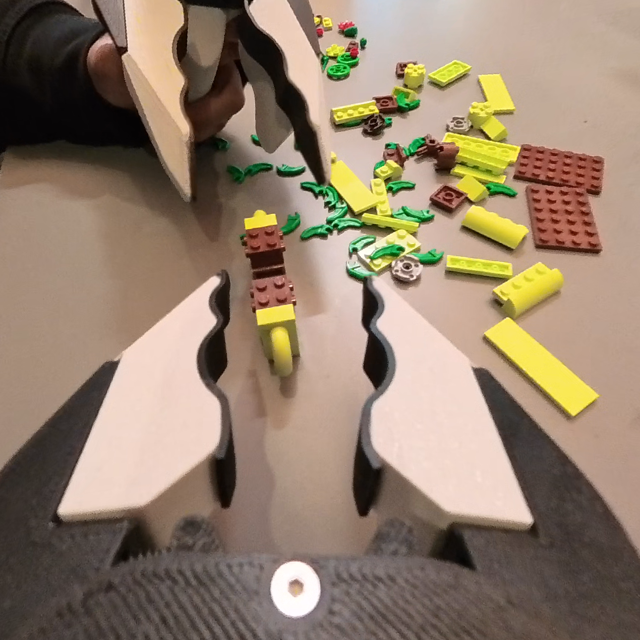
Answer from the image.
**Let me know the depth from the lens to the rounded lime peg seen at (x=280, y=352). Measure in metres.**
0.164

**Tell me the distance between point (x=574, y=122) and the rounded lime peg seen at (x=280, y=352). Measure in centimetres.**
27.0

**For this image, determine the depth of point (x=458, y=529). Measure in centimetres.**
6.4

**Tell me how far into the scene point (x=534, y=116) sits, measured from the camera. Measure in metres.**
0.288

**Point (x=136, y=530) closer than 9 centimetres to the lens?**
Yes

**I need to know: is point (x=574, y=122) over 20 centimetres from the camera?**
Yes

